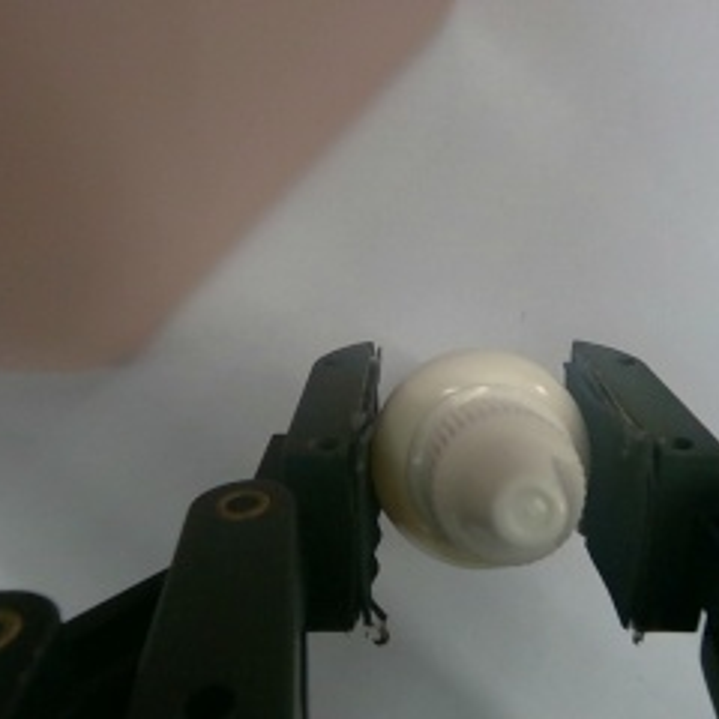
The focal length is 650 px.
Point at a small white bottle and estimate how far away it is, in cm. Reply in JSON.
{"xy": [477, 447], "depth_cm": 7.3}
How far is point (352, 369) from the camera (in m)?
0.096
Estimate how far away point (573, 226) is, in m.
0.171
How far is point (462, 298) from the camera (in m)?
0.168
